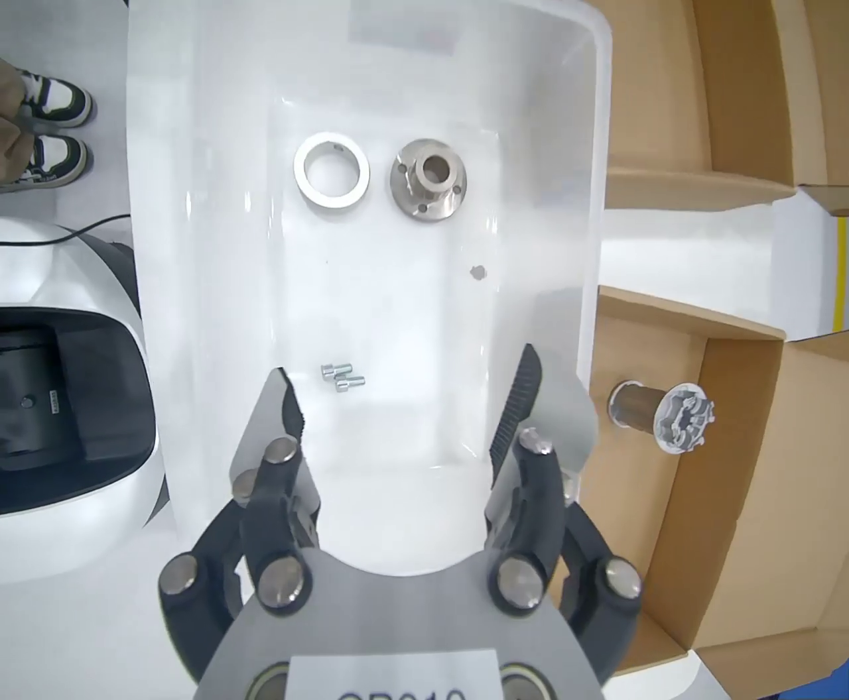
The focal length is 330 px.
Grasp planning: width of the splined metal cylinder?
45 mm.

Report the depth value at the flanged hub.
218 mm.

